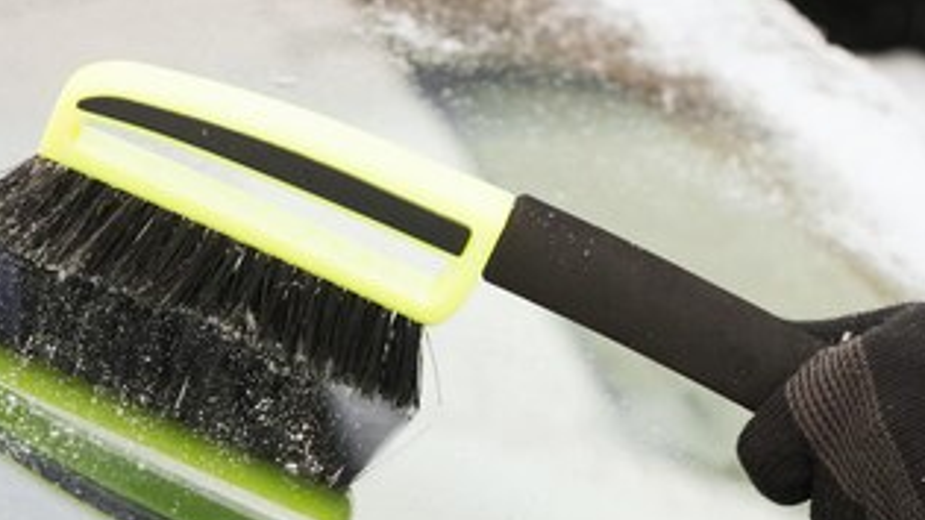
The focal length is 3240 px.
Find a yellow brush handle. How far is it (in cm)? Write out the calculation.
Pixel: (274, 198)
Edge pixels: (57, 104), (485, 257)
Span in pixels = sqrt((485 - 57)**2 + (257 - 104)**2) = 455 px
Real span ~ 16.6 cm
Distance = focal length * real span / span in pixels = 3240 * 16.6 / 455 = 118.2 cm
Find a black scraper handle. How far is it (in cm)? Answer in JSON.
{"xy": [738, 365], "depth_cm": 115.5}
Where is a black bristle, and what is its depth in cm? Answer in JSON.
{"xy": [183, 292], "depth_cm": 118.6}
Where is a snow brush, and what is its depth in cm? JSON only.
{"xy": [339, 274], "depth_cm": 117.6}
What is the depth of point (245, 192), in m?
1.204
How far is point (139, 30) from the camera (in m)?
1.328
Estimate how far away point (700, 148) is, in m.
1.393
